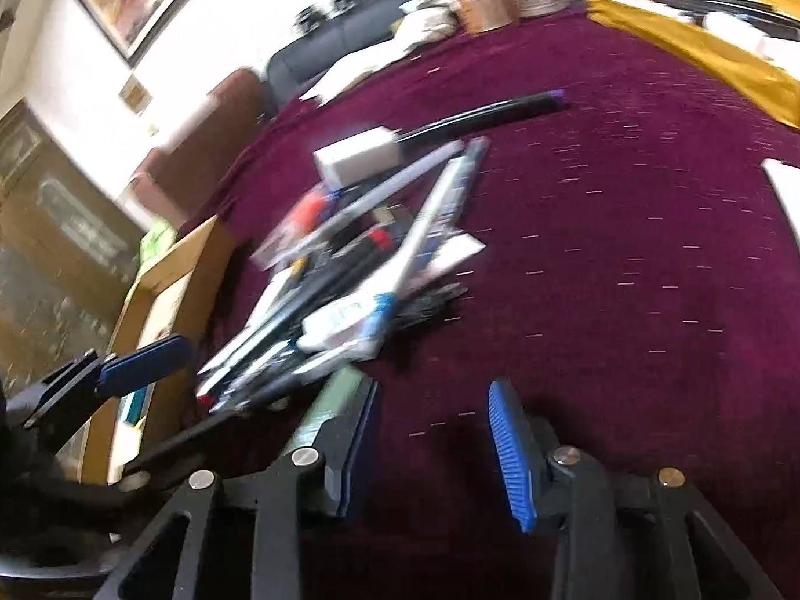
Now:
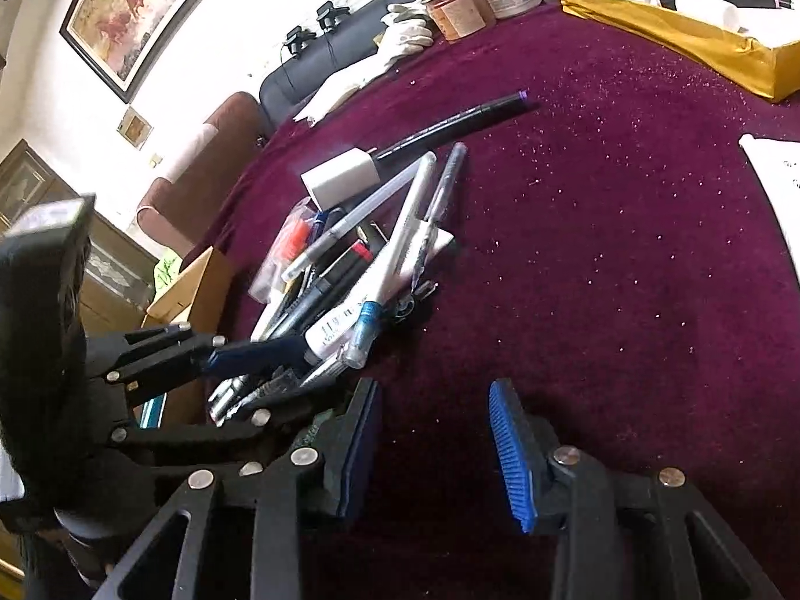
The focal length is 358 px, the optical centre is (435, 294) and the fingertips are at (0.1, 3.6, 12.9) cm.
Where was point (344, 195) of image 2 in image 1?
[362, 174]
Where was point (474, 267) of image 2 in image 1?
[497, 262]
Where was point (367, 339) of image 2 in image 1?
[380, 331]
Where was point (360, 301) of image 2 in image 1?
[373, 293]
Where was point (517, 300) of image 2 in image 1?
[540, 300]
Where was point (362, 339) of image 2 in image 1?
[375, 330]
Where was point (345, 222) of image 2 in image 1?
[361, 203]
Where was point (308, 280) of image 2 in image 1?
[318, 260]
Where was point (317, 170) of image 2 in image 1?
[332, 148]
